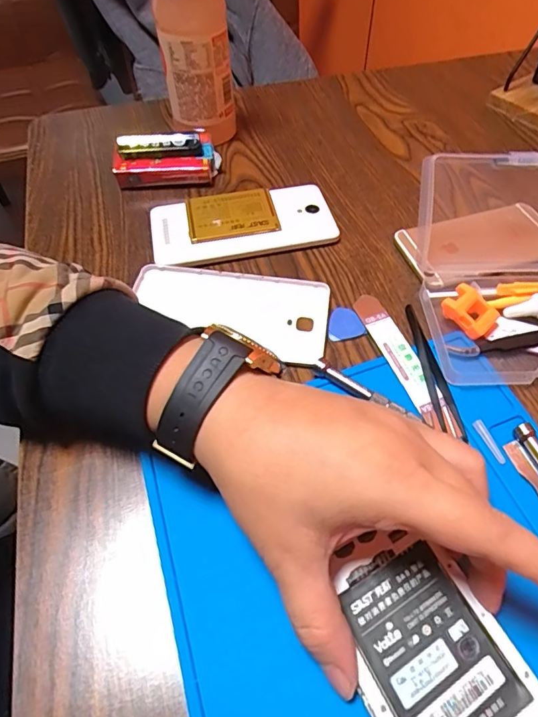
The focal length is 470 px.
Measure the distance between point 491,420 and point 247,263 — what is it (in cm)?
21.2

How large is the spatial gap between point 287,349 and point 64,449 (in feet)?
0.49

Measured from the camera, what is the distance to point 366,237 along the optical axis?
388 millimetres

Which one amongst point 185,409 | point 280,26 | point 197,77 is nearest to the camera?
point 185,409

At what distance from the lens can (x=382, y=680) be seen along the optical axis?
222 millimetres

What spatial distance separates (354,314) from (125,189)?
0.25 m

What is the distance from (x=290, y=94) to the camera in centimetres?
52.2

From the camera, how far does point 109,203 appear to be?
0.42 metres

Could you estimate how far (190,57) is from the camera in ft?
1.27

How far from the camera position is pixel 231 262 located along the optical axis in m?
0.37

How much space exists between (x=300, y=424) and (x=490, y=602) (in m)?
0.12

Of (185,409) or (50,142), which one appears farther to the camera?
(50,142)

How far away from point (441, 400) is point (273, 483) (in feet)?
0.46

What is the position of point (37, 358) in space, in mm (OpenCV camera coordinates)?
(-116, -1, 245)

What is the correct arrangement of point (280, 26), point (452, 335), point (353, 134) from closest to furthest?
point (452, 335) → point (353, 134) → point (280, 26)

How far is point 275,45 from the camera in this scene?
2.914 feet

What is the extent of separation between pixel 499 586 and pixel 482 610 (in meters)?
0.01

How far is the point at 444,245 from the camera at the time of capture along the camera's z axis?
369 millimetres

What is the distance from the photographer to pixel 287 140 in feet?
1.54

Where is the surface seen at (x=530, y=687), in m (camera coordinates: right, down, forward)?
(0.115, 0.142, 0.216)

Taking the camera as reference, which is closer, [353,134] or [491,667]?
[491,667]

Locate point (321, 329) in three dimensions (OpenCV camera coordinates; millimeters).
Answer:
(38, -22, 333)

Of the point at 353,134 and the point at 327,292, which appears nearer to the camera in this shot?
the point at 327,292
